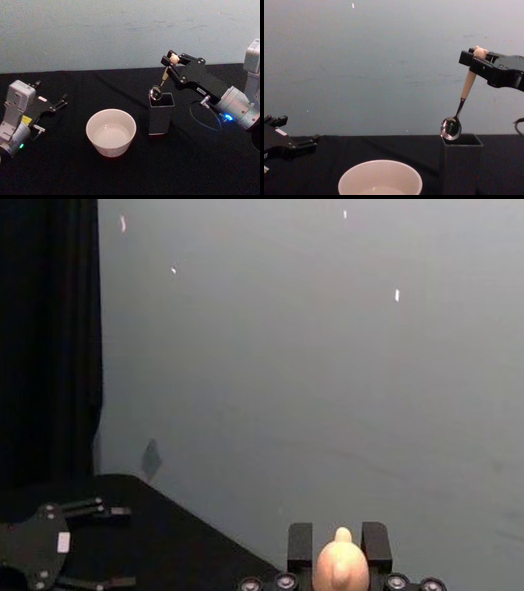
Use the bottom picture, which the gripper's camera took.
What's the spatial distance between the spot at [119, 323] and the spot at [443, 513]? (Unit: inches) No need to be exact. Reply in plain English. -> Best guess: 27 in.
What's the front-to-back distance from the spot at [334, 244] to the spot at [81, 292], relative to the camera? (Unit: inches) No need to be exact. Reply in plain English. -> The spot at [81, 292] is 17 in farther back.
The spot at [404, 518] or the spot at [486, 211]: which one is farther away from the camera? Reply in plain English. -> I'd go with the spot at [404, 518].
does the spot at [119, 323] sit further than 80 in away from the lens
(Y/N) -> N
